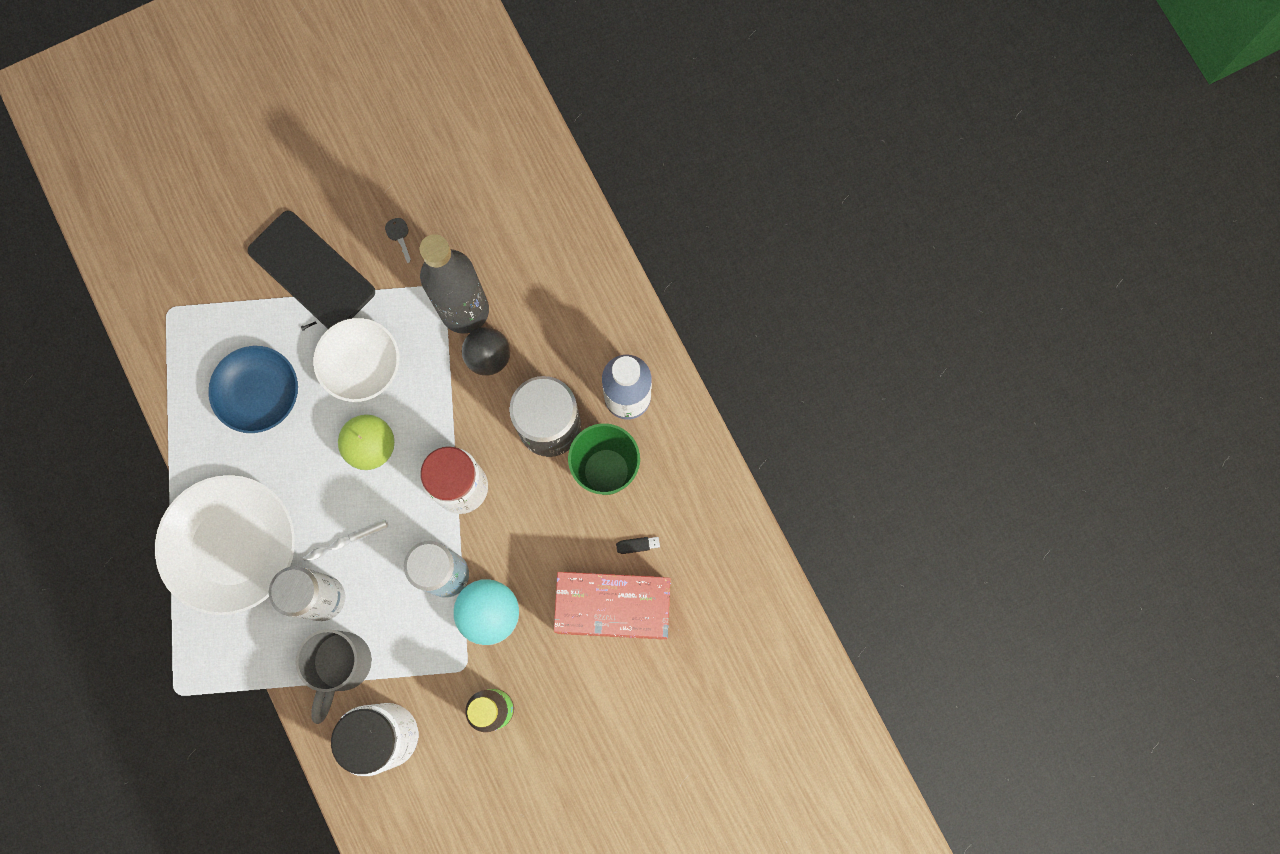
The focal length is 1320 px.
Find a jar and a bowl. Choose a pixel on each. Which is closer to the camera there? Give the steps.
Jar: pixel (374, 738), depth ≈ 135.5 cm
Bowl: pixel (356, 360), depth ≈ 156.2 cm
Depths: 135.5 < 156.2
Closer: jar
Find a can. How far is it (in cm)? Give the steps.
Pixel: (545, 416)
Edge pixels: (517, 430), (575, 401)
Size in the image = √((575 − 517)² + (430 − 401)²) = 65 px
Actual size ≈ 7.1 cm
Depth = focal length × actual size ÷ size in the image = 1320 × 7.1 ÷ 65 = 144.2 cm
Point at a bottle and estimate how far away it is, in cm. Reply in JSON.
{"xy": [489, 710], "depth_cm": 137.4}
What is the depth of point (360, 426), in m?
1.493
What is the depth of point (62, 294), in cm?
228.7
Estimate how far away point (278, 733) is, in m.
2.150
